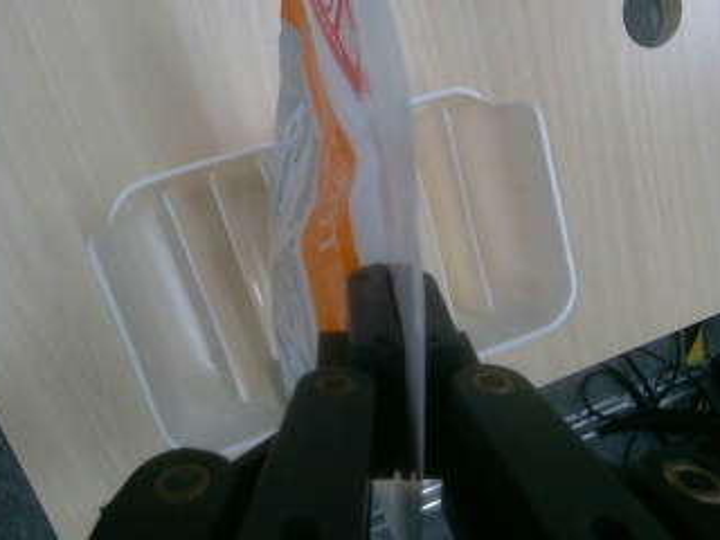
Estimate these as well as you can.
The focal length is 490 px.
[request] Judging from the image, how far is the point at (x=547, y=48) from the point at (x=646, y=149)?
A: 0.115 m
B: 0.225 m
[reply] A
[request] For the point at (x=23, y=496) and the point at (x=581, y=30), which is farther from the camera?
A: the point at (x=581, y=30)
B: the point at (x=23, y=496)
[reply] B
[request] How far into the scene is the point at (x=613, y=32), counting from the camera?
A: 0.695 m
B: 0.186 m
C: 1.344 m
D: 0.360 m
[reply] D
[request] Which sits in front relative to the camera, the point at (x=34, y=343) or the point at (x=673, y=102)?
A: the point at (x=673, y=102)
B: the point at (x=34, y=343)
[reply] B
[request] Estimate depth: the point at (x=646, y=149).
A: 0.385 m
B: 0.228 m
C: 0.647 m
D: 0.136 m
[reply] A
